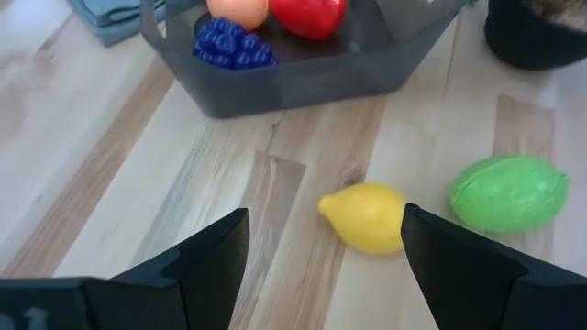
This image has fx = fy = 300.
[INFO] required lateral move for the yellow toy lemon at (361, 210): right
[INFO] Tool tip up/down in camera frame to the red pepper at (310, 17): up
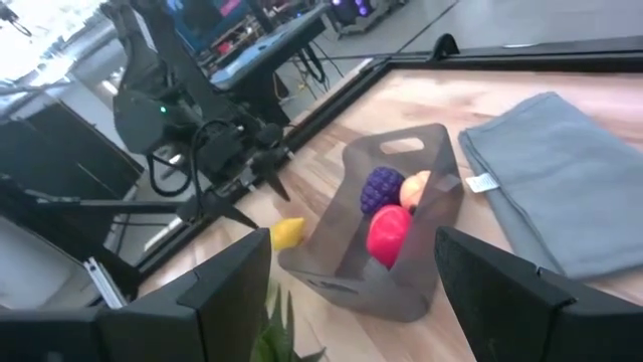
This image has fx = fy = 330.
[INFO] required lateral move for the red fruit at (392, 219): right
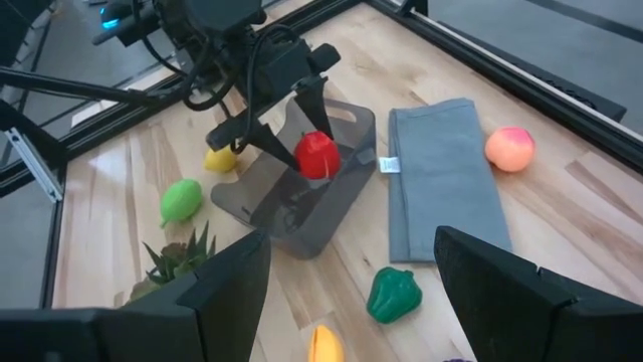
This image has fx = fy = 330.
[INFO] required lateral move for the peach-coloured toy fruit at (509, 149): right
